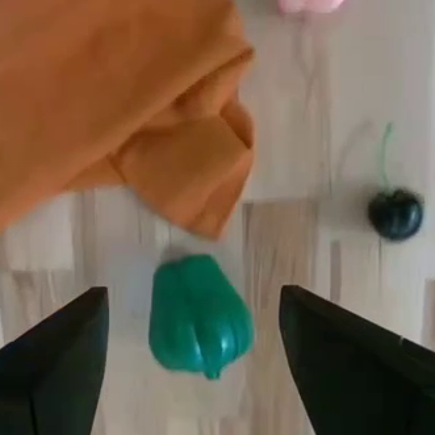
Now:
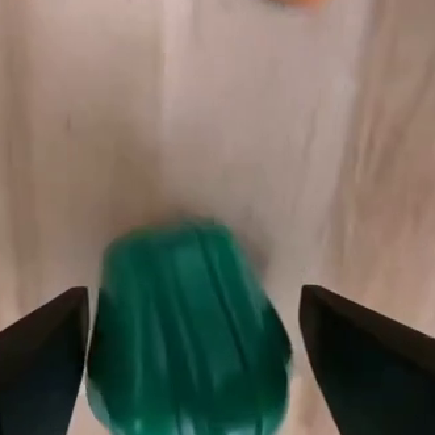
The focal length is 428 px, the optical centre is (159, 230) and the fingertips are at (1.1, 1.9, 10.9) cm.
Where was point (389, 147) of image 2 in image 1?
[264, 291]
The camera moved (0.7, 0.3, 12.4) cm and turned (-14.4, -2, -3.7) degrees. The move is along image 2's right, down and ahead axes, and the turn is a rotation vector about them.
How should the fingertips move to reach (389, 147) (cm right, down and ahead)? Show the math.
In image 1: (264, 291)
Lens distortion: small
Corrected for the turn = (264, 291) rotated by (14.4, 2, 3.7) degrees = (279, 190)
Disparity in x = 279 - 389 = -110 px
Pixels from centre = 279 - 159 = 120 px
Depth = (focal length * move right - pixels from centre * move ahead) / disparity = (428 * 0.7 - 120 * 12.4) / (-110) = (299.6 - 1488) / (-110) = -1188.4 / (-110) = 10.8 cm
Right of the camera = (x - centre x) * depth / focal length = (389 - 159) * 10.8 / 428 = 5.8 cm
Down from the camera = (y - centre y) * depth / focal length = (147 - 230) * 10.8 / 428 = -2.1 cm
From the fingertips = (right, down, depth) - fingertips = (5.8, -2.1, 10.8) - (1.1, 1.9, 10.9) = (4.7, -4.0, -0.1) cm
Would the fingertips close on that exact spot? no
